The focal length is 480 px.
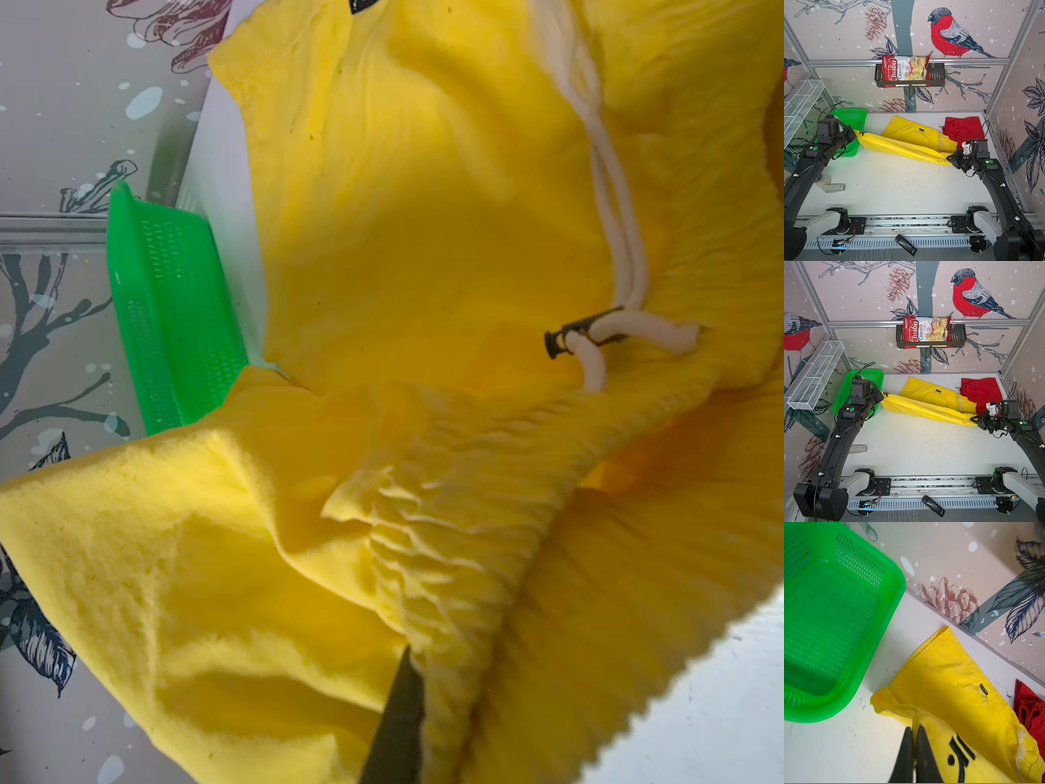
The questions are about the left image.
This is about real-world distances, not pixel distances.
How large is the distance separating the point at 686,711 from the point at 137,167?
0.874 metres

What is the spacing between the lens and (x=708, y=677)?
21.3cm

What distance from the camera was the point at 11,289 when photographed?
0.798 metres

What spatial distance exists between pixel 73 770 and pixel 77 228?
740mm

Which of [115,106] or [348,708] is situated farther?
[115,106]

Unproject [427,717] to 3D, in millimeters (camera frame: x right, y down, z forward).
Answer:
(6, 46, 72)

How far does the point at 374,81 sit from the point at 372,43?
0.021 metres

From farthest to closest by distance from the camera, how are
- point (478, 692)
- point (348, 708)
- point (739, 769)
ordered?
point (739, 769) > point (348, 708) > point (478, 692)

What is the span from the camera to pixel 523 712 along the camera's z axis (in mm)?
76

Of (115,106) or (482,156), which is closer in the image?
(482,156)

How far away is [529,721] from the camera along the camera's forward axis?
75 mm

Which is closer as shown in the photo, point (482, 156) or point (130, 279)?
point (482, 156)

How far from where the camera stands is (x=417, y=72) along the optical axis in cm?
27.0

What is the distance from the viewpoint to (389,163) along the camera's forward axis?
0.303 metres

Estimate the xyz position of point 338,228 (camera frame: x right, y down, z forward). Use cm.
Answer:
(-3.8, -11.4, 36.7)

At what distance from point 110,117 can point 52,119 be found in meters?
0.062

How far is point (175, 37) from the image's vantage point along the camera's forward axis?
580 mm

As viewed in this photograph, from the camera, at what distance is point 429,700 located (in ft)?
0.243

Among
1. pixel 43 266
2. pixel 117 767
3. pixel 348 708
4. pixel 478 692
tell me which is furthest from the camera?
pixel 43 266

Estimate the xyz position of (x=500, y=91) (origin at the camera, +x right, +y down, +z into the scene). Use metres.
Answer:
(0.054, -0.137, 0.230)

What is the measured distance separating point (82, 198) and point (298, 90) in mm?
559

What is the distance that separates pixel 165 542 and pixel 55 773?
2.299 feet

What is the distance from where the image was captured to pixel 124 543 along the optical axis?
244 millimetres
